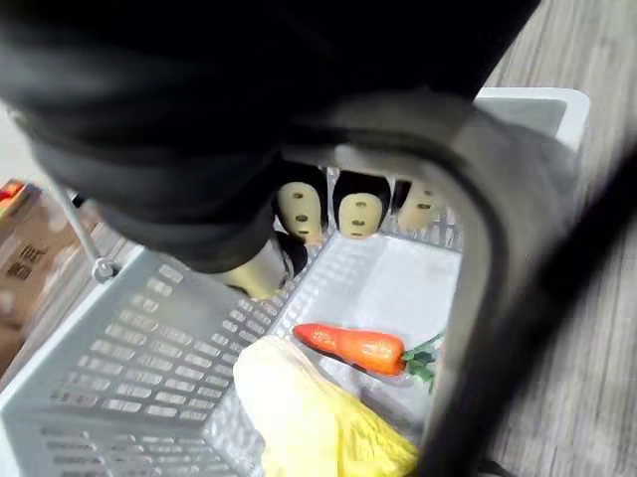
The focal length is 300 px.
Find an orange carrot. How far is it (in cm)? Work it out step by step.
Position in the image: (376, 352)
Endpoints: (294, 333), (403, 358)
Size in the image = √((403 - 294)² + (358 - 333)²) = 112 px
Actual size ≈ 12.2 cm
Depth = focal length × actual size / size in the image = 300 × 12.2 / 112 = 32.7 cm
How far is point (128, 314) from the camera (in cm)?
25.4
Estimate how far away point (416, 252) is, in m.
0.37
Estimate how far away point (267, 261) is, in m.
0.10
